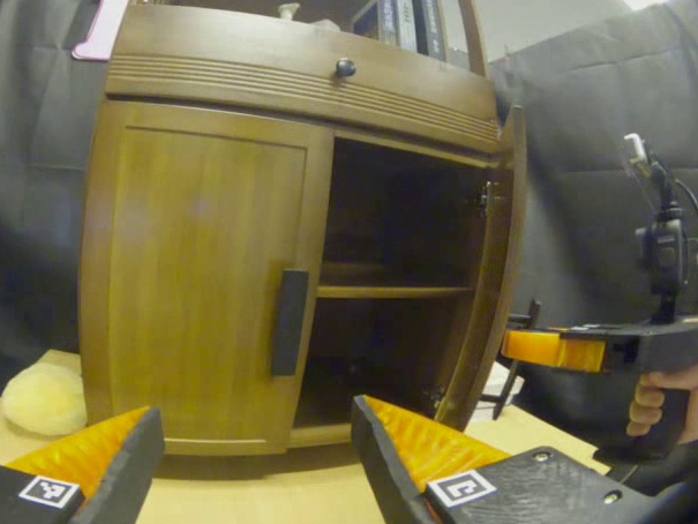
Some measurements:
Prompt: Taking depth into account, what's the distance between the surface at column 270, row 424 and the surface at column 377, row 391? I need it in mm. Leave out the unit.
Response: 321

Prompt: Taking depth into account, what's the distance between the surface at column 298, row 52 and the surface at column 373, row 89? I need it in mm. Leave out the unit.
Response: 111

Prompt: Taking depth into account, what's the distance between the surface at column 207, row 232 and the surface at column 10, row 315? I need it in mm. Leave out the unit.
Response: 723

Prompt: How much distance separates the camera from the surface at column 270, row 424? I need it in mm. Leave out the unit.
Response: 464

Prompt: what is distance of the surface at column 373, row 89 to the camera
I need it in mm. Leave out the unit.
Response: 431

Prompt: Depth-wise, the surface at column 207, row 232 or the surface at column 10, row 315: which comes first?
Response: surface at column 207, row 232

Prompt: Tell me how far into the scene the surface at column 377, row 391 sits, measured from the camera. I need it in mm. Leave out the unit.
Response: 733

